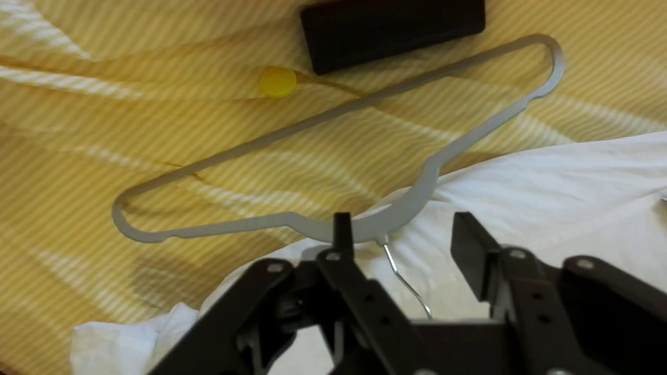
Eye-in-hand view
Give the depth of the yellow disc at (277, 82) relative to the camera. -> Maybe 0.334 meters.
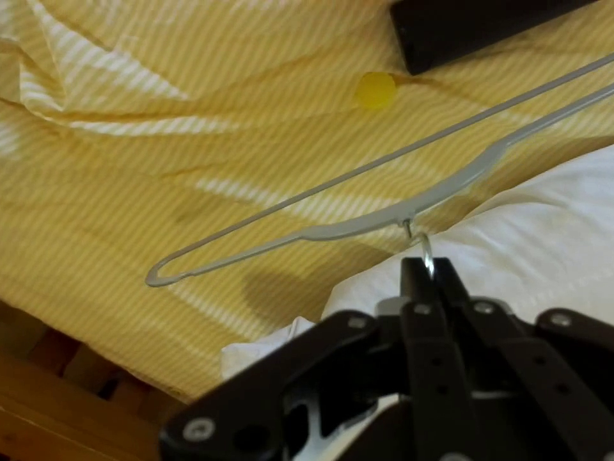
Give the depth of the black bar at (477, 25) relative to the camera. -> Maybe 0.349 meters.
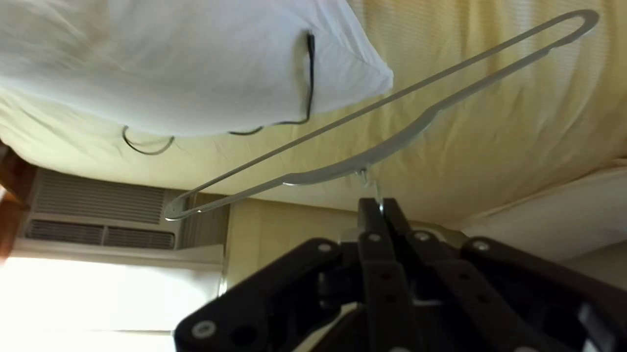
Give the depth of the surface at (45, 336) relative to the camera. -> Maybe 1.135 meters.
